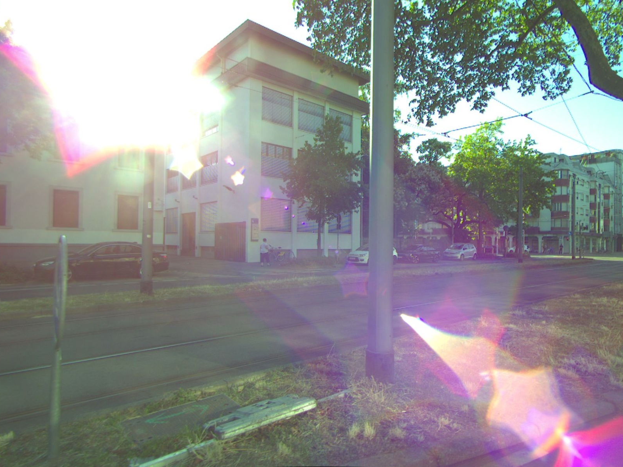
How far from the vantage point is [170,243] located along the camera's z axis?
36.9m

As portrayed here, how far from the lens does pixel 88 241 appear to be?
1992 cm

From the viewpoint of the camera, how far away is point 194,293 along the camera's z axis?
9736 mm

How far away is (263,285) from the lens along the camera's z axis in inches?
446

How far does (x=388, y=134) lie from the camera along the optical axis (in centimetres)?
365

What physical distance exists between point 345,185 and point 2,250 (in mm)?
17073

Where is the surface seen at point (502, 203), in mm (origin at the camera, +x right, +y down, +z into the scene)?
(21972, -3325, 43591)

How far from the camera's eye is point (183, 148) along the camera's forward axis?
34051 mm

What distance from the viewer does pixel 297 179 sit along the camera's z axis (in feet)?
80.8

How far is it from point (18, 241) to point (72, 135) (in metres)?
5.48

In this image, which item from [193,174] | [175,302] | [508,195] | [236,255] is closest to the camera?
[175,302]

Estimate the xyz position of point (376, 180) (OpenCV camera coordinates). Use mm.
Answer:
(616, -479, 3610)

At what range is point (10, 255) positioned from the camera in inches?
705

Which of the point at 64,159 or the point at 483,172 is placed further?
the point at 483,172

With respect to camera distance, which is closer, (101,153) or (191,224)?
(101,153)

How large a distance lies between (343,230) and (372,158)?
93.8ft

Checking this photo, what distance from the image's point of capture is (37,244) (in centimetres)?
1861

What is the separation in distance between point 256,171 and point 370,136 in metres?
23.4

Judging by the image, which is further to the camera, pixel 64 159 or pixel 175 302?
pixel 64 159

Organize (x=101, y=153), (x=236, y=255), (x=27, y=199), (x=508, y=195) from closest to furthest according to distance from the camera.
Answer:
(x=27, y=199), (x=101, y=153), (x=236, y=255), (x=508, y=195)

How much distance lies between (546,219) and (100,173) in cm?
7230

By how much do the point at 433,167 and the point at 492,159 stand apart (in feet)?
21.1

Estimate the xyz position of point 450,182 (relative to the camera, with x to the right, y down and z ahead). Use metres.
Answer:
(13.91, -4.90, 37.88)
